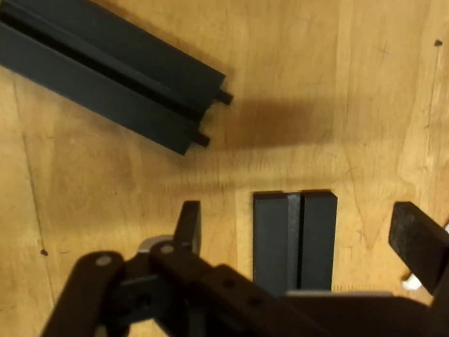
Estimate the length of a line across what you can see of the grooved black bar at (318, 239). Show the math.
Actual span ~ 2.6 cm
Endpoints: (302, 239), (334, 240)
Span in pixels = sqrt((334 - 302)**2 + (240 - 239)**2) = 32 px
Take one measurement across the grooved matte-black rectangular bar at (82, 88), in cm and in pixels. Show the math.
Actual span ~ 2.5 cm
Endpoints: (76, 102), (93, 70)
Span in pixels = sqrt((93 - 76)**2 + (102 - 70)**2) = 36 px
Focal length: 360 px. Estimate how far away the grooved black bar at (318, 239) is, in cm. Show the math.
Depth = focal length * actual span / span in pixels = 360 * 2.6 / 32 = 29.2 cm
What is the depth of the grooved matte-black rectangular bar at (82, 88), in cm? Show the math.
Depth = focal length * actual span / span in pixels = 360 * 2.5 / 36 = 25.0 cm
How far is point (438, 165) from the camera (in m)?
0.288
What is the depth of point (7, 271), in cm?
28.4
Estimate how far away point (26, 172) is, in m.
0.264
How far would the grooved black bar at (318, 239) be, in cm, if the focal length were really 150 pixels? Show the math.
Depth = focal length * actual span / span in pixels = 150 * 2.6 / 32 = 12.2 cm
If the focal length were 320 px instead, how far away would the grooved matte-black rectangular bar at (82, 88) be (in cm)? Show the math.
Depth = focal length * actual span / span in pixels = 320 * 2.5 / 36 = 22.2 cm
